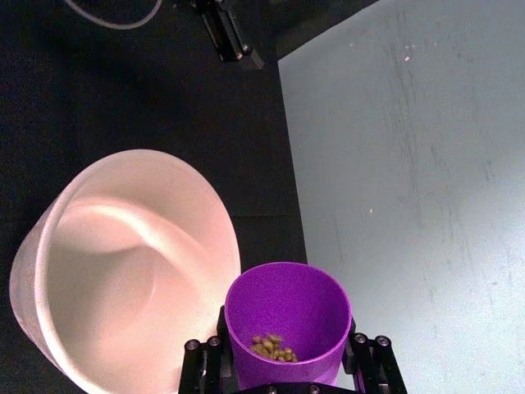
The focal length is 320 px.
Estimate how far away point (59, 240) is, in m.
0.193
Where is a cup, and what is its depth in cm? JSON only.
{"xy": [125, 270], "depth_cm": 23.0}
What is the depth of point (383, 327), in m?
0.720
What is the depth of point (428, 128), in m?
0.687
